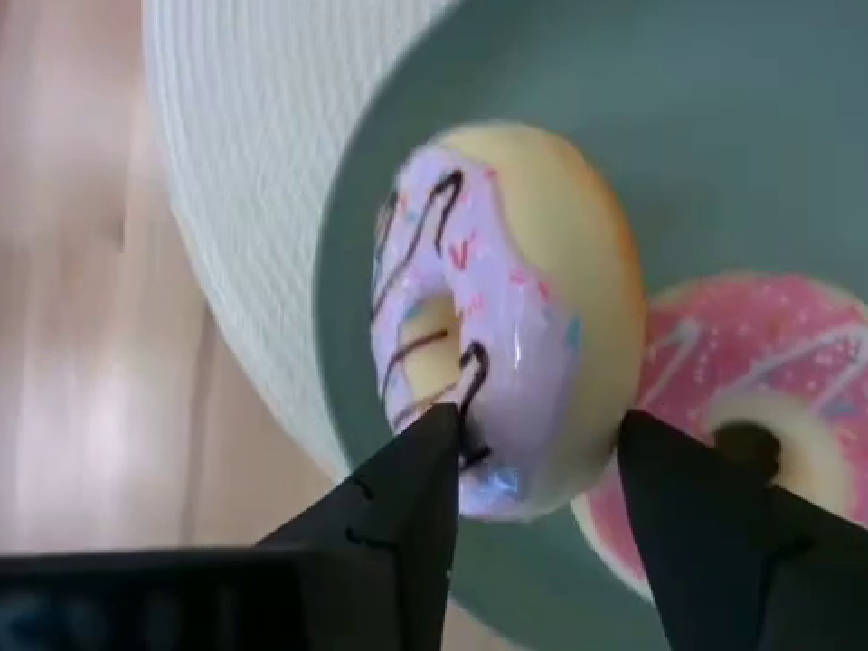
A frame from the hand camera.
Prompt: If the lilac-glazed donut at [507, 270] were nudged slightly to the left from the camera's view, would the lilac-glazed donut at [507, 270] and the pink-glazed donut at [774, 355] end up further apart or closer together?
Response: Further apart

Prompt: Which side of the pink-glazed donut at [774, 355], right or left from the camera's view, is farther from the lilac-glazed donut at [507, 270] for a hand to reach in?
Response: Right

